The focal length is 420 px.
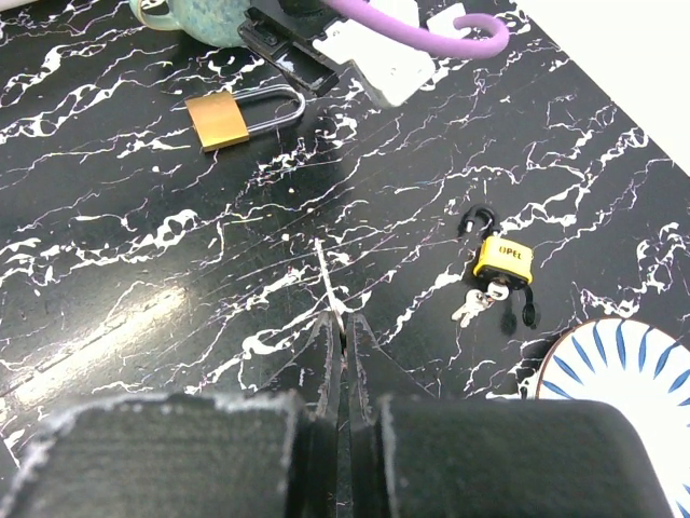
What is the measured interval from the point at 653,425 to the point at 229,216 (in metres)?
0.43

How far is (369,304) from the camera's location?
380mm

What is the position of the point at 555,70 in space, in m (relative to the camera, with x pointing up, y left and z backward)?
(0.242, -0.260, -0.526)

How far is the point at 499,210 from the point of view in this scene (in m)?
0.44

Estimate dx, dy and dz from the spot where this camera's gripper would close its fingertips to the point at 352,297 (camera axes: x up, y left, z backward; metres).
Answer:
(-0.011, -0.004, -0.231)

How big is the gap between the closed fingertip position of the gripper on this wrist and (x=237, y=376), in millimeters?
223

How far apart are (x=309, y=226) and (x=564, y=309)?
261 mm

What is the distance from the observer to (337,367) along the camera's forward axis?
0.10m

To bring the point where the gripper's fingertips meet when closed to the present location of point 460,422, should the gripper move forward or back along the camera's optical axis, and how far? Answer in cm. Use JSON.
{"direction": "back", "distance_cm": 11.6}

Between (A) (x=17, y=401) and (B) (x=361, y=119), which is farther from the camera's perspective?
(B) (x=361, y=119)

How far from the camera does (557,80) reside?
520 millimetres

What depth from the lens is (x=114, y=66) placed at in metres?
0.42

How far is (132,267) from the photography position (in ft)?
1.17

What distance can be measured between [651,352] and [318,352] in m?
0.42

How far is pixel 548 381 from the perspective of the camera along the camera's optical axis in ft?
1.21

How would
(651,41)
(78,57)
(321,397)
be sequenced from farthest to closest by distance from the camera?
(651,41) → (78,57) → (321,397)

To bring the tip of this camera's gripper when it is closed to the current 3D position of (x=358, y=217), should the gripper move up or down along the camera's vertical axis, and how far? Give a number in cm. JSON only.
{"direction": "up", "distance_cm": 6.4}

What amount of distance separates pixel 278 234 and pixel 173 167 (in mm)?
118

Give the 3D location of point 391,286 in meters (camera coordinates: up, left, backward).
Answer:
(-0.021, -0.039, -0.390)

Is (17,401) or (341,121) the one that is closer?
(17,401)

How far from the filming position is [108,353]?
33.1 centimetres

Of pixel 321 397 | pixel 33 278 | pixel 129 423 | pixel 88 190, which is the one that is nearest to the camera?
pixel 129 423

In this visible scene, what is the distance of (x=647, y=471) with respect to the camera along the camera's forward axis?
3.2cm

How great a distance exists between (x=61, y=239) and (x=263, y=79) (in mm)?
248

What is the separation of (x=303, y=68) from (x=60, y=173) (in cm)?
24.2

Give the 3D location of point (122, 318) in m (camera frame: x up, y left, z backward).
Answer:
(-0.045, 0.184, -0.341)
